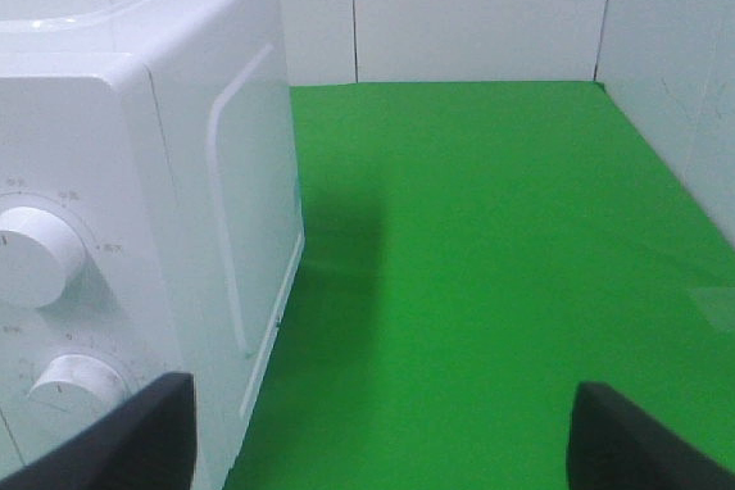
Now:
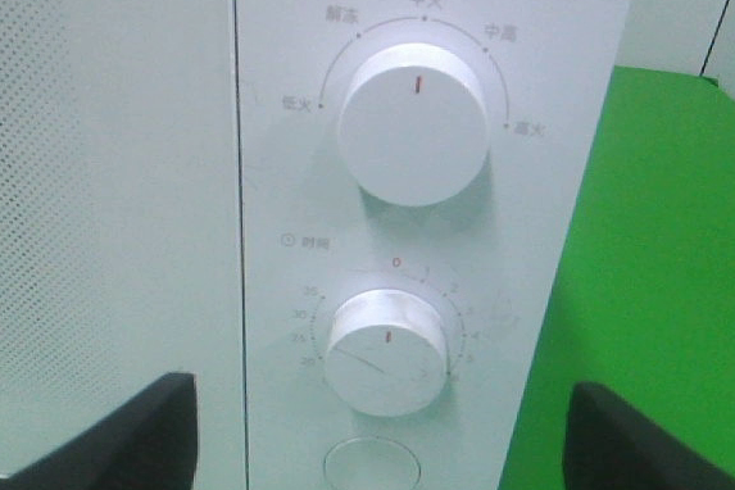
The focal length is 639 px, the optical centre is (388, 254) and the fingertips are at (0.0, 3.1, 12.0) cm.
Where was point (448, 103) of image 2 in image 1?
[25, 247]
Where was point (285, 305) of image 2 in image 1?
[10, 372]
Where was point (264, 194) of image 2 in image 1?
out of view
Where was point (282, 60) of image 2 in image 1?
out of view
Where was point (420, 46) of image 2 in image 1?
[21, 210]
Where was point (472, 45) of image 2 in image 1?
[55, 204]
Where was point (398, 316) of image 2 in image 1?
[66, 374]
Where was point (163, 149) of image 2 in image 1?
out of view
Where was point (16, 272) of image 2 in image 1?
out of view
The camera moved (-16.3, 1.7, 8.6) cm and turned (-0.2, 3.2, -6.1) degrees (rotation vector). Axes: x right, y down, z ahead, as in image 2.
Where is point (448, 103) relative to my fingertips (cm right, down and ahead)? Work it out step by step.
Same point in image 1: (25, 247)
Lens distortion: small
Corrected for the turn = (25, 247) rotated by (0.2, -3.2, 6.1) degrees = (-21, 203)
Shift in x = -21 - 448 = -469 px
Pixels from centre = -21 - 388 = -409 px
Depth = (focal length · move right - pixels from centre · move ahead) / shift = (639 · (-16.3) - (-409) · 8.6) / (-469) = (-10415.7 - (-3517.4)) / (-469) = -6898.3 / (-469) = 14.7 cm
Right of the camera = (x - centre x) · depth / focal length = (448 - 388) · 14.7 / 639 = 1.4 cm
Down from the camera = (y - centre y) · depth / focal length = (103 - 254) · 14.7 / 639 = -3.5 cm
Offset = (right, down, depth) - fingertips = (1.4, -3.5, 14.7) - (0.0, 3.1, 12.0) = (1.4, -6.6, 2.7) cm
Is that point where the fingertips would close? no
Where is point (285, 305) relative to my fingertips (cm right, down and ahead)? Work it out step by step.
Same point in image 1: (10, 372)
Lens distortion: small
Corrected for the turn = (10, 372) rotated by (0.2, -3.2, 6.1) degrees = (-50, 330)
Shift in x = -50 - 285 = -335 px
Pixels from centre = -50 - 388 = -438 px
Depth = (focal length · move right - pixels from centre · move ahead) / shift = (639 · (-16.3) - (-438) · 8.6) / (-335) = (-10415.7 - (-3766.8)) / (-335) = -6648.9 / (-335) = 19.8 cm
Right of the camera = (x - centre x) · depth / focal length = (285 - 388) · 19.8 / 639 = -3.2 cm
Down from the camera = (y - centre y) · depth / focal length = (305 - 254) · 19.8 / 639 = 1.6 cm
Offset = (right, down, depth) - fingertips = (-3.2, 1.6, 19.8) - (0.0, 3.1, 12.0) = (-3.2, -1.5, 7.8) cm
Is that point where the fingertips would close? no
